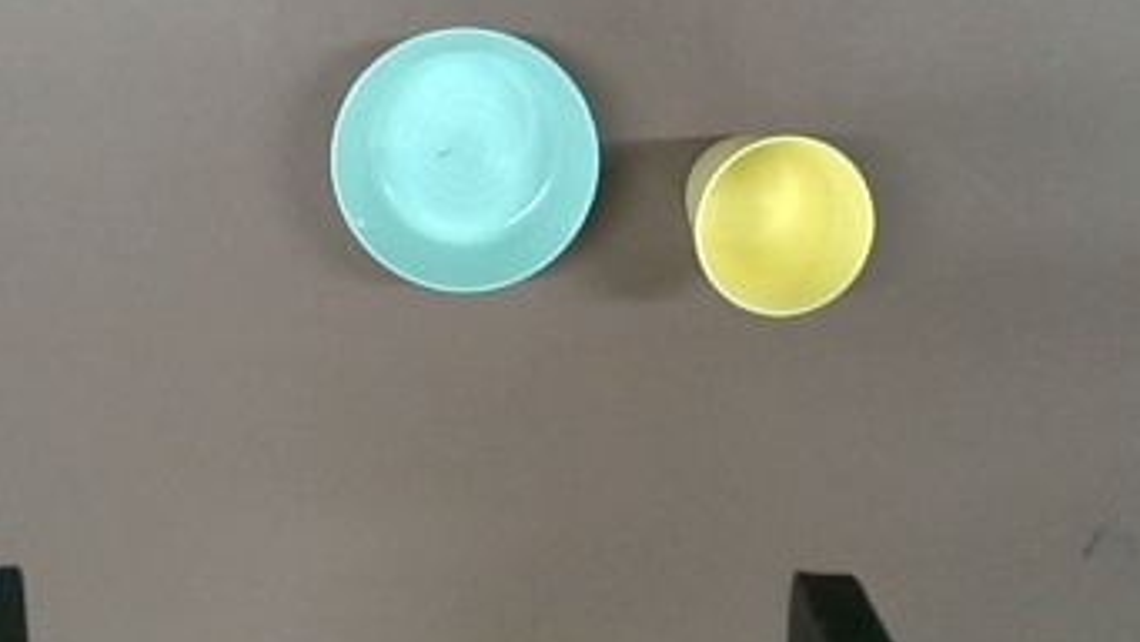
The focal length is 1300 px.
> The cup at pixel (780, 212) — depth, in millimetres?
608mm
> 300mm wide hole, the mint-green round bowl at pixel (466, 132) pass or not
Yes
> What's the distance between the cup at pixel (780, 212) and the mint-green round bowl at pixel (466, 132), in millimetres?
153mm
